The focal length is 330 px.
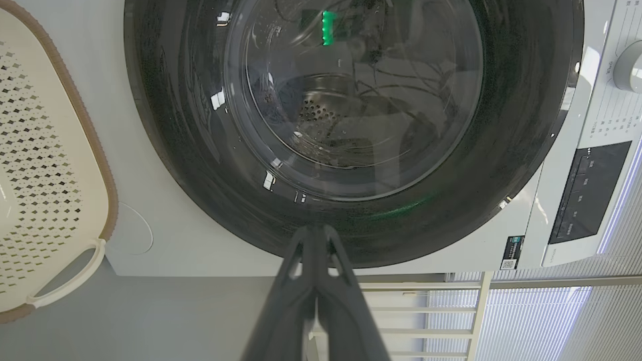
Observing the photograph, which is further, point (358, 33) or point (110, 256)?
point (110, 256)

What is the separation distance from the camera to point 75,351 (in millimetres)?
489

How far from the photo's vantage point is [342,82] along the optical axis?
381mm

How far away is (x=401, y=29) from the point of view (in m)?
0.35

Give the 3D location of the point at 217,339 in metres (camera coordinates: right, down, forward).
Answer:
(-0.301, 0.460, 0.945)

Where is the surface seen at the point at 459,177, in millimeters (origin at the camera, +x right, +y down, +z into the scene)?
(160, -3, 376)

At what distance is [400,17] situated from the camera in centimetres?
34.3

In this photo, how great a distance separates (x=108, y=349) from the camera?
55.5 centimetres

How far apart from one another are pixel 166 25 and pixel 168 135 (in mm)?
116

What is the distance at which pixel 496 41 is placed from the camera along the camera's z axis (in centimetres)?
31.7

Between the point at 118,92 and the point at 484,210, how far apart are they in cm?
45.0

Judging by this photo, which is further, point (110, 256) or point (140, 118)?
point (110, 256)

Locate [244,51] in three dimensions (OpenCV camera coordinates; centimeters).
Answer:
(-8.6, -14.5, 36.4)

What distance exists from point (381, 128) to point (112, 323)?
56.8cm

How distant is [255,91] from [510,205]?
34.5cm

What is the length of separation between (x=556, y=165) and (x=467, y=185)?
0.368 ft

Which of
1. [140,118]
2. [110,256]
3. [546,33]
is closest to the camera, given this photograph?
[546,33]

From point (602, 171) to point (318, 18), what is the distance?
1.261ft

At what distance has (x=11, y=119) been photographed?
0.37 meters

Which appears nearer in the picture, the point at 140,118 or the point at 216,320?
the point at 140,118

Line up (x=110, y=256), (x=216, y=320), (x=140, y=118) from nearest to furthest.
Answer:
1. (x=140, y=118)
2. (x=110, y=256)
3. (x=216, y=320)

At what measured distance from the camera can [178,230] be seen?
1.573 ft

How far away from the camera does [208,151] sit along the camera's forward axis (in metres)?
0.38
